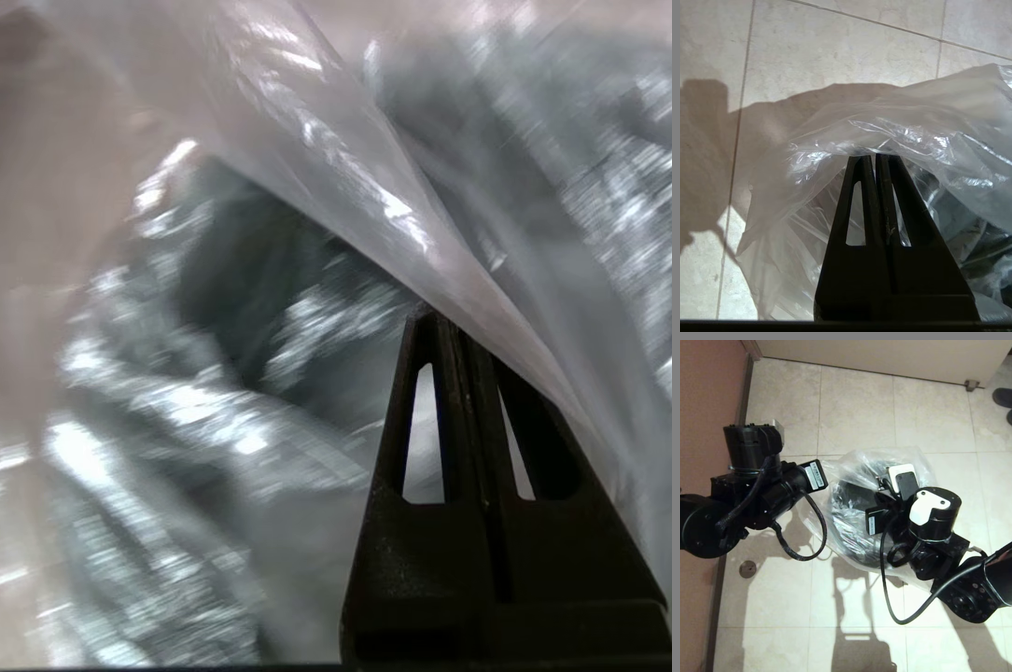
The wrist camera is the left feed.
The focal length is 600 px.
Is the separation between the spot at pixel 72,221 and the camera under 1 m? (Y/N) Y
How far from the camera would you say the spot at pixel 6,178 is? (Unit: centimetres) 57.4 cm
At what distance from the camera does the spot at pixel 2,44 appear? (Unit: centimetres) 56.7 cm
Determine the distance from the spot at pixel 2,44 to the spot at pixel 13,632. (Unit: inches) 19.3 in
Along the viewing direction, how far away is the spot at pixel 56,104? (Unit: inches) 22.4 in
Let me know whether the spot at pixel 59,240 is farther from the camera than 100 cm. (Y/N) N
